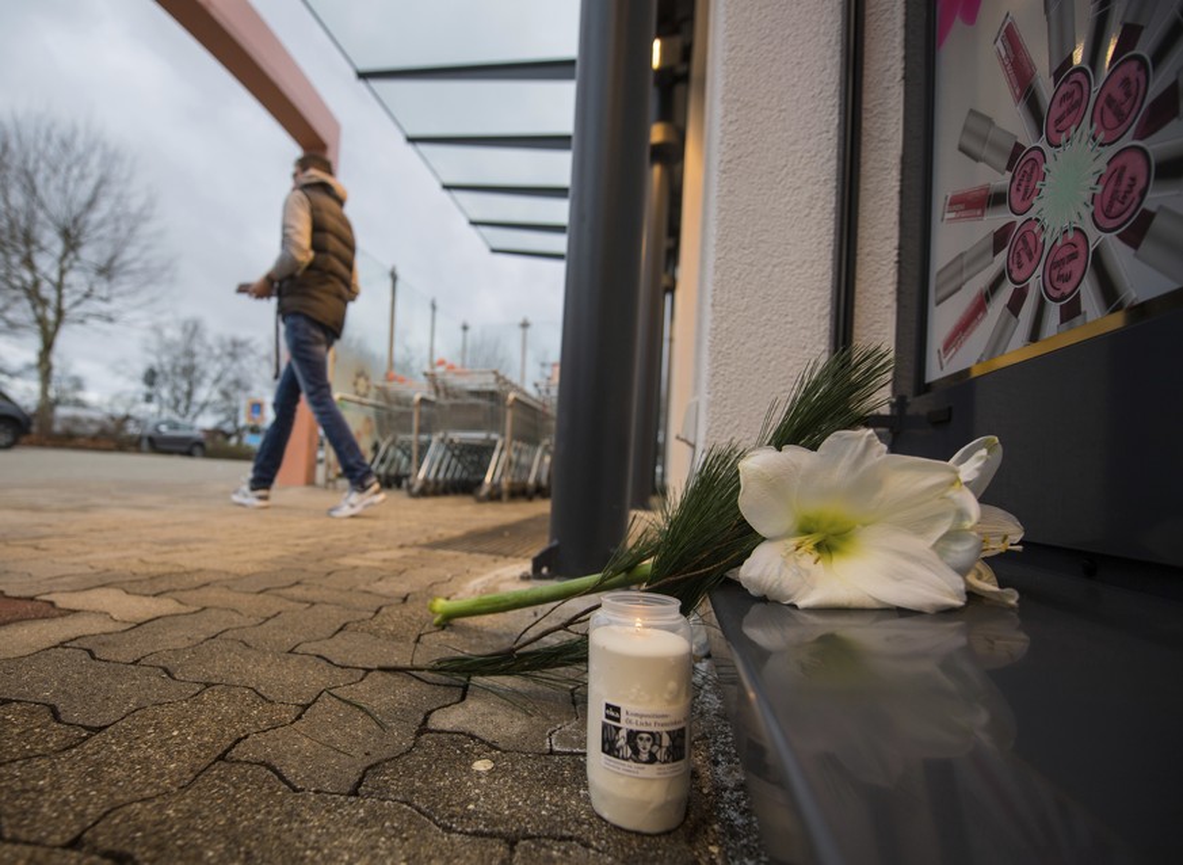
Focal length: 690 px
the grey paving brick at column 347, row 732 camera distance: 0.56 meters.
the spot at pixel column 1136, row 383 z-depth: 0.50 meters.
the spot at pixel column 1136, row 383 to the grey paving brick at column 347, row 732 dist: 0.65 meters.
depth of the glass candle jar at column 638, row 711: 0.44 meters.
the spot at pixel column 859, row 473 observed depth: 0.48 meters.
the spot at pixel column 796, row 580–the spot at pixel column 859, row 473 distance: 0.09 meters.
